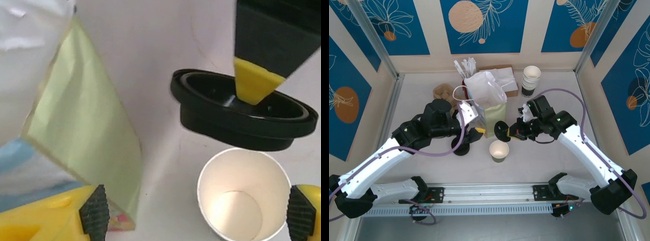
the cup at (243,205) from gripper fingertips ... 0.324 meters
